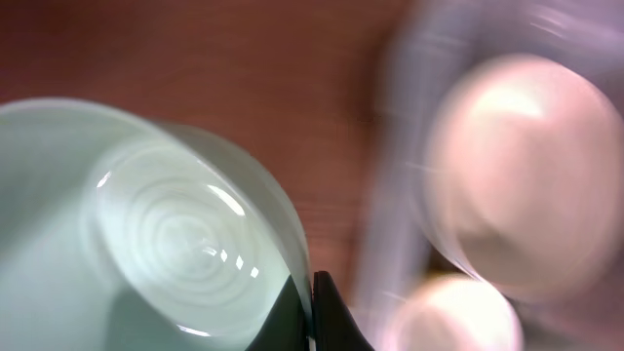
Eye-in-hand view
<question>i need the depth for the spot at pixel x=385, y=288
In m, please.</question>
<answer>0.330 m</answer>
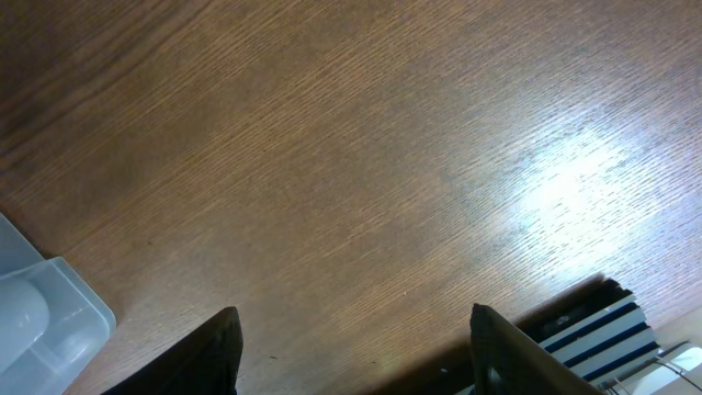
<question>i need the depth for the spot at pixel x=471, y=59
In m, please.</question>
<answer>0.232 m</answer>
